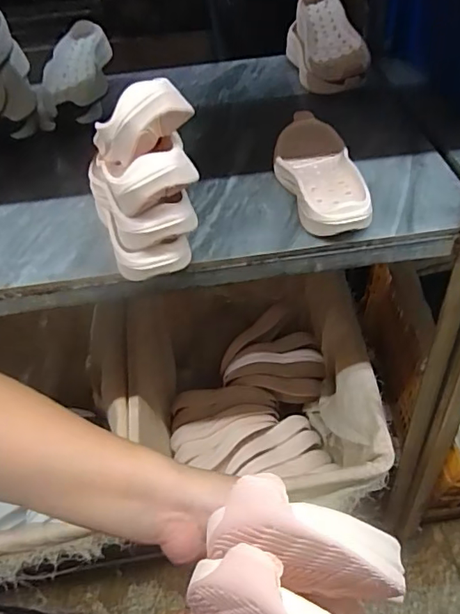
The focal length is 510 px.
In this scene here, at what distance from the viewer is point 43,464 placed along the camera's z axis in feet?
1.096

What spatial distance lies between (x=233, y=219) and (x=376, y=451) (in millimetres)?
504

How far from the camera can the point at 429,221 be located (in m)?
0.631

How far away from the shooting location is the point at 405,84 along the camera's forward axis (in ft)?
3.138

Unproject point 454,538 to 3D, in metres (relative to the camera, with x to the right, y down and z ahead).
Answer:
(0.577, 0.599, 1.227)

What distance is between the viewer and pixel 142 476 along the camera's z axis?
1.109 feet

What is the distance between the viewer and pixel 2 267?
654 mm

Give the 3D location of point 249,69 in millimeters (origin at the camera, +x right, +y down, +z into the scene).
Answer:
(46, -459, 1052)

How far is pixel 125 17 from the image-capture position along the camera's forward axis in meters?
1.669

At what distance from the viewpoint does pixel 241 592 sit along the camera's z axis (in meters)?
0.236

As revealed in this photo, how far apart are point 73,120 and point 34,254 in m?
0.324

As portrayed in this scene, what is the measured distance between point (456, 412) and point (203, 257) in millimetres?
553

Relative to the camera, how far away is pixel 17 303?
641mm

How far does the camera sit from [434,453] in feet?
3.157

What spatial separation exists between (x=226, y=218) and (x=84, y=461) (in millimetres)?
415

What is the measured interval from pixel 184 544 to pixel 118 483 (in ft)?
0.195

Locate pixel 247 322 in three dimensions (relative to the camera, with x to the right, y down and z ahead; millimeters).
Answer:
(63, 60, 1527)
